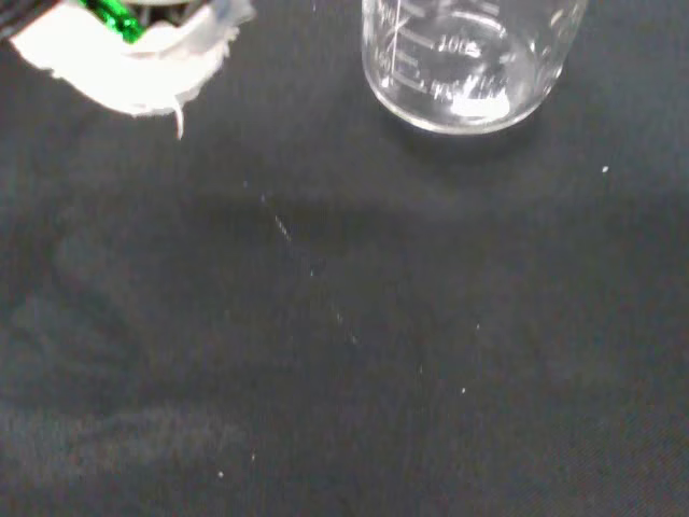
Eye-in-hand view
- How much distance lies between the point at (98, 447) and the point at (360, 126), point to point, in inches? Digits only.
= 4.8
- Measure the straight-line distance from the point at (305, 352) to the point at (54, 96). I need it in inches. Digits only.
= 4.7
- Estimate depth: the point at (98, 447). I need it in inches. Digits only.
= 6.6
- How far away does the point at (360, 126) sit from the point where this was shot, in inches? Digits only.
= 8.3
